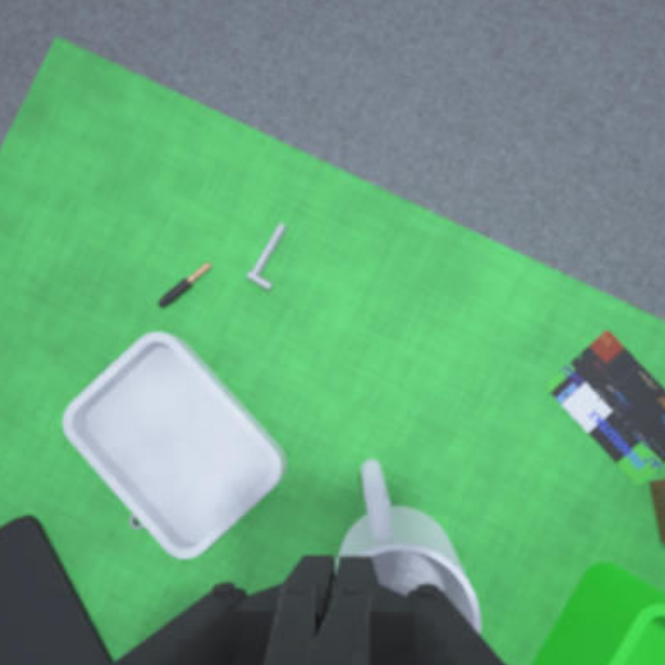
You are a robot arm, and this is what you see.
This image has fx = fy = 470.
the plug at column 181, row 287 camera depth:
31.5 centimetres
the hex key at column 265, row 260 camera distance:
31.4 centimetres
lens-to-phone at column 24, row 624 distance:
29.3 centimetres
